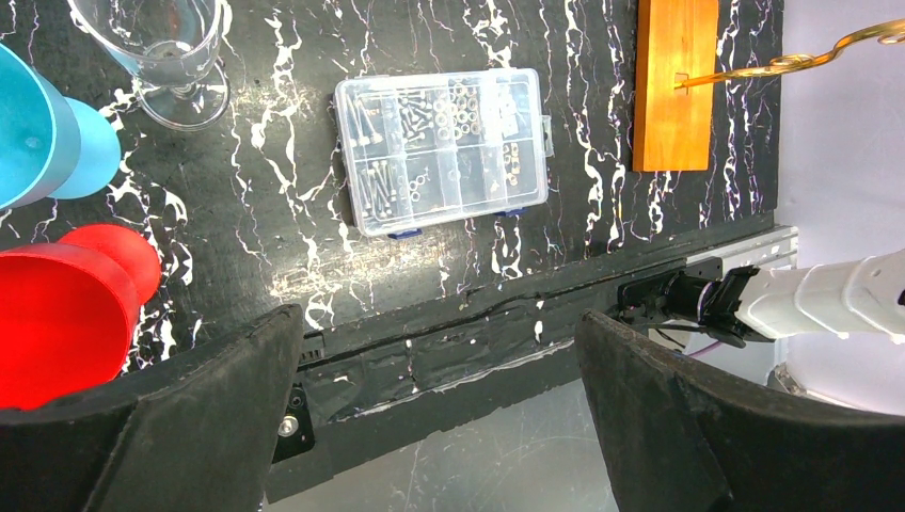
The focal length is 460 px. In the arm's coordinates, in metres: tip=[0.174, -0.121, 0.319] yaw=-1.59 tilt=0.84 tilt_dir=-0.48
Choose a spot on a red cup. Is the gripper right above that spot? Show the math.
Red cup: pixel (70, 299)
Where the gripper would land: (291, 236)
Error right in the picture ≈ -0.138 m
Error up in the picture ≈ -0.019 m
Picture right, in the arm's axes = (cos(yaw), sin(yaw)) = (cos(-1.59), sin(-1.59)) = (-0.019, -1.000)
Picture up, in the arm's axes = (-sin(yaw), cos(yaw)) = (1.000, -0.019)
Move = error right × picture right + error up × picture up = -0.138 × (-0.019, -1.000) + (-0.019) × (1.000, -0.019) = (-0.016, 0.138) m
New position = tip + move = (0.174, -0.121) + (-0.016, 0.138) = (0.158, 0.017) m
Distance to move = √((-0.016)² + 0.138²) = 0.139 m
Lined up (within 0.02 m)? 0.139 ≥ 0.02, so no
